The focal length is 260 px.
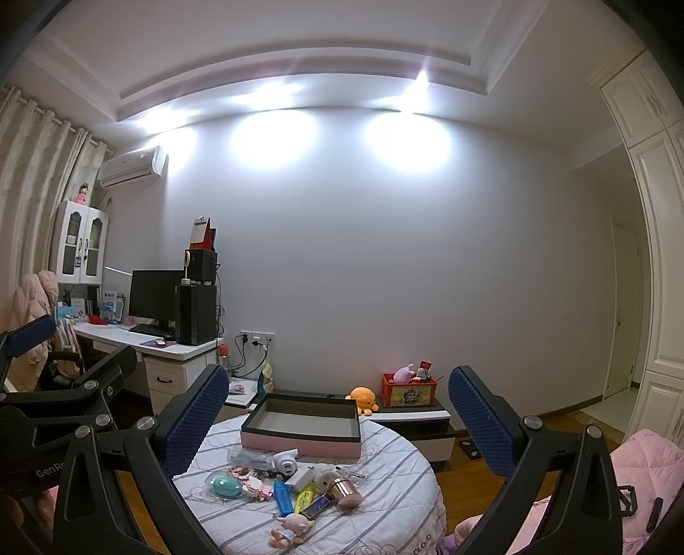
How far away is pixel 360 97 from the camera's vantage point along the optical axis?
5.365 ft

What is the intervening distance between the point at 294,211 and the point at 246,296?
2.191 feet

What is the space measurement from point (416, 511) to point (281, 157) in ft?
6.771

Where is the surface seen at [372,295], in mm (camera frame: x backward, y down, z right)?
(-1721, 21, 233)

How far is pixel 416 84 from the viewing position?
1.400m

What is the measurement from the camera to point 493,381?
5.561 feet

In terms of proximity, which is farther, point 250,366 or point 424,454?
point 250,366

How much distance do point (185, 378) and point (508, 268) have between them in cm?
227.9

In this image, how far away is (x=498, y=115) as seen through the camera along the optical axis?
4.949ft

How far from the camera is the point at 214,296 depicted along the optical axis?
64.04 inches

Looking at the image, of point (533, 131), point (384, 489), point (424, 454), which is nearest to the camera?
point (384, 489)

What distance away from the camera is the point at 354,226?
1.730 m

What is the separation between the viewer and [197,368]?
4.339 feet

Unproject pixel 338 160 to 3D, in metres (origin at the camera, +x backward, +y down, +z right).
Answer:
(-1.743, -0.953, 0.016)

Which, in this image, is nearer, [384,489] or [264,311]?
[384,489]

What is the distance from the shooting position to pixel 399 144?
1.741m

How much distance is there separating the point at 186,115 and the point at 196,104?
189 mm

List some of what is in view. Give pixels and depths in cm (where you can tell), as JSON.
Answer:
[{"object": "rose-gold cylinder", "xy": [344, 491], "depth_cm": 36.2}, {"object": "blue bar", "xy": [282, 498], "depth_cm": 35.0}, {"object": "yellow marker", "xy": [305, 498], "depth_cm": 36.3}, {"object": "teal oval case", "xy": [225, 487], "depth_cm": 34.2}, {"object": "round striped table", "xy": [385, 519]}]
